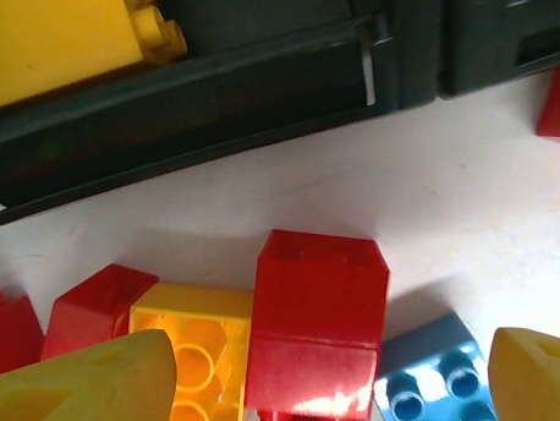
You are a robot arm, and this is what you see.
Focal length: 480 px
In the picture, would the blue lego located at <433, 397> be moved right or left to get to the red lego located at <91, 316>?
Left
which way does the blue lego located at <433, 397> move in the image to get to the red lego located at <91, 316>, up or down?
Up
